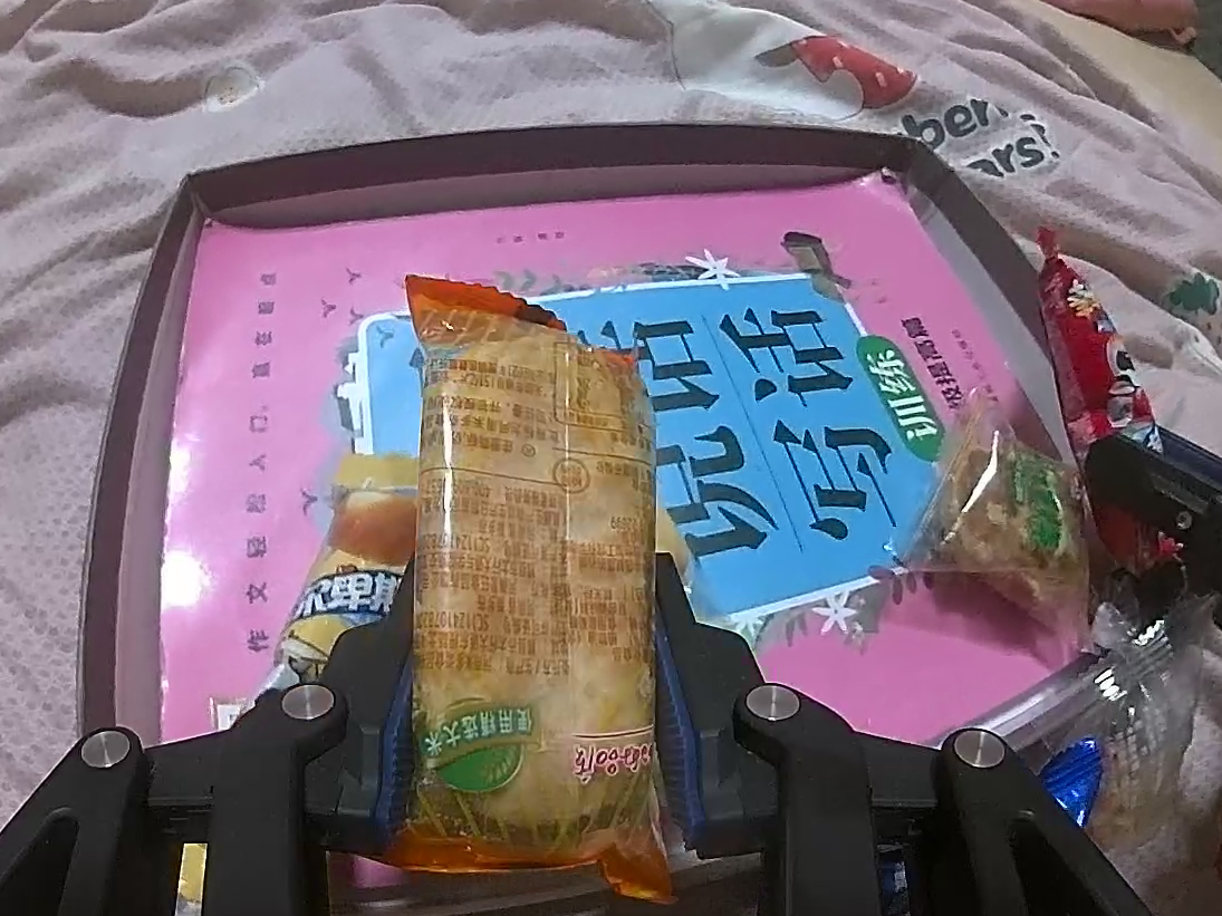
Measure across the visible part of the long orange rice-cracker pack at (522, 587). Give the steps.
True size ≈ 3.5 cm
Edges: (415, 584), (652, 592)
Apparent size = √((652 - 415)² + (592 - 584)²) = 237 px
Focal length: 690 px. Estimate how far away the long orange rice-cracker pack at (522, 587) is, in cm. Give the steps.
Depth = focal length · true size / apparent size = 690 · 3.5 / 237 = 10.2 cm
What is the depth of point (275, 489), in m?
0.175
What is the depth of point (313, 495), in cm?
17.5
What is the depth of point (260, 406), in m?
0.190
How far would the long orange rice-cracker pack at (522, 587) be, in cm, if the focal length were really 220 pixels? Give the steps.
Depth = focal length · true size / apparent size = 220 · 3.5 / 237 = 3.2 cm
